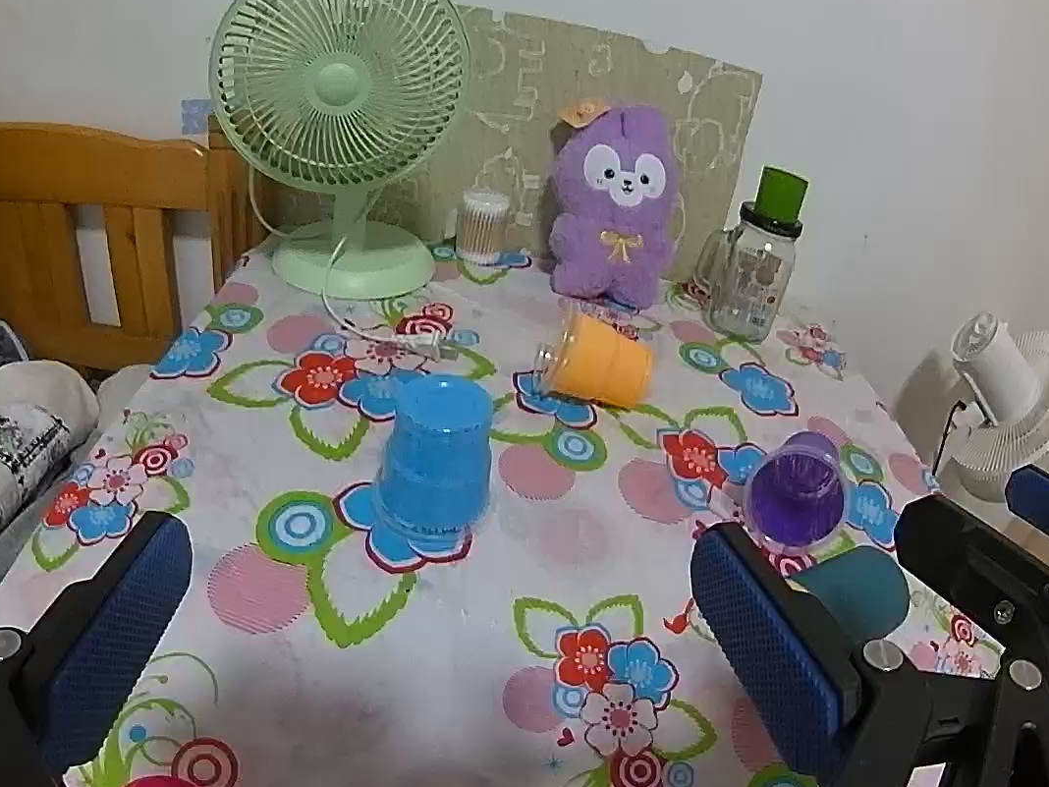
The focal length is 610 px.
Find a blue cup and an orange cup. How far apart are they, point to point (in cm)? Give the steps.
Blue cup: at (433, 484), depth ≈ 32.5 cm
Orange cup: at (591, 361), depth ≈ 44.6 cm
Gap in the image plane ≈ 13.4 cm
Depth gap = 44.6 − 32.5 = 12.1 cm
Straight-line distance = √(gap in the image plane² + depth gap²) = √(13.4² + 12.1²) = 18.1 cm
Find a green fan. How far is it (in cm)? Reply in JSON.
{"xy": [341, 59], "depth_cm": 43.2}
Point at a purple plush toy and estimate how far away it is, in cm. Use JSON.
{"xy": [614, 174], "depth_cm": 60.2}
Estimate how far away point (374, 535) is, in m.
0.34
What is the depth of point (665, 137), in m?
0.62
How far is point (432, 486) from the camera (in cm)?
32.5
